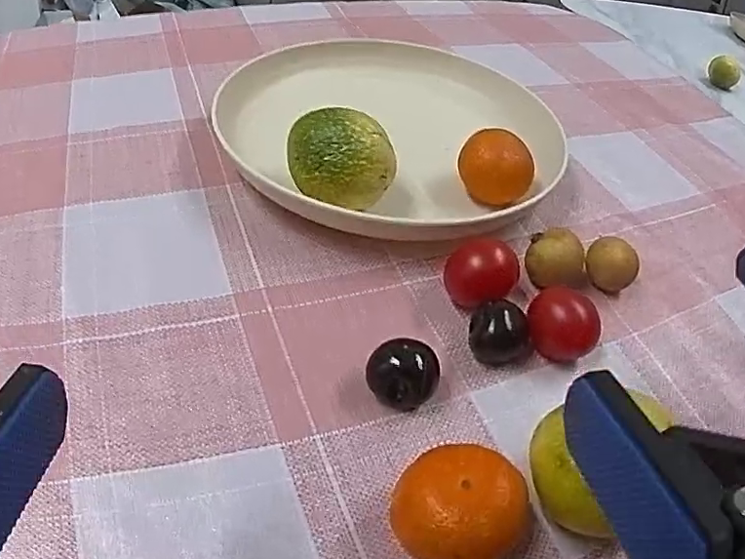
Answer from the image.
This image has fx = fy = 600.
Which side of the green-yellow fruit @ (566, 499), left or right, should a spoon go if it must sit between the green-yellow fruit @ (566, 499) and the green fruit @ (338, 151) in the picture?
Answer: left
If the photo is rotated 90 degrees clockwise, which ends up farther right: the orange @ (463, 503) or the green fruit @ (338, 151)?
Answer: the green fruit
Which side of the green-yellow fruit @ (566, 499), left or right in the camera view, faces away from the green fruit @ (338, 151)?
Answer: right
